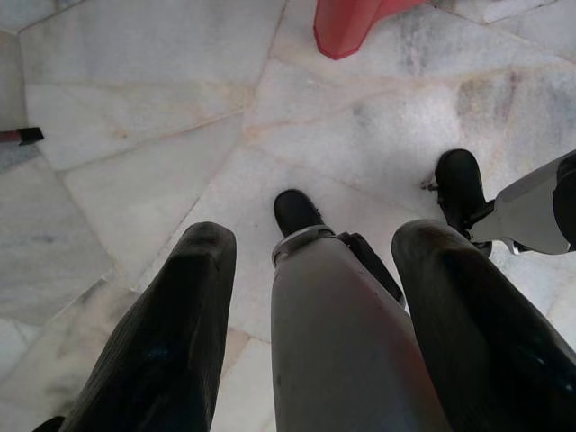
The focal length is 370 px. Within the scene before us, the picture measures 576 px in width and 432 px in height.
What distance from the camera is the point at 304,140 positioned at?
2.037 ft

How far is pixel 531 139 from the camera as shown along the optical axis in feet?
2.04

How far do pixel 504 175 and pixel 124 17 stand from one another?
2.251ft

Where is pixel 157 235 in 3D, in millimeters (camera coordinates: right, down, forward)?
(-237, 38, 646)

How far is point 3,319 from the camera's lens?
2.234ft

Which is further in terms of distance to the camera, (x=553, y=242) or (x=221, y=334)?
(x=553, y=242)

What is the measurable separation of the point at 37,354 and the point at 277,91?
659mm

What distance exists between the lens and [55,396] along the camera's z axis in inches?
27.73

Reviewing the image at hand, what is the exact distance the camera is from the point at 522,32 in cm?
60.0

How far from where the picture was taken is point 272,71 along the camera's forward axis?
1.985 feet

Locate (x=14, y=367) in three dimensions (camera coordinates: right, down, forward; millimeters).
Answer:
(-529, 293, 697)

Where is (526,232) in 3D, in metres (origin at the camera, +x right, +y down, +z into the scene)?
(0.261, 0.021, 0.410)

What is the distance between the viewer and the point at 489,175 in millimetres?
631

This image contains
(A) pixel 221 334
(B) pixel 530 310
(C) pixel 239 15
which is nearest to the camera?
(B) pixel 530 310

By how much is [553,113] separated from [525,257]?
253 millimetres

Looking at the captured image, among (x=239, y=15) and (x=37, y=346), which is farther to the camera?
(x=37, y=346)

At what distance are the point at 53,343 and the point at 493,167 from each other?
2.807 ft

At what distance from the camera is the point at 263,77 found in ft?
1.99

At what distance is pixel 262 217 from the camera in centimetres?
64.1

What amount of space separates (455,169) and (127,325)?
0.62 m

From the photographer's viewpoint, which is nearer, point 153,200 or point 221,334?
point 221,334

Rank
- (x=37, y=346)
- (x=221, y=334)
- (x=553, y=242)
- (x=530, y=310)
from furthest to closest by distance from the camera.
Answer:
(x=37, y=346), (x=553, y=242), (x=221, y=334), (x=530, y=310)

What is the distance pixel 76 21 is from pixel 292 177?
17.19 inches
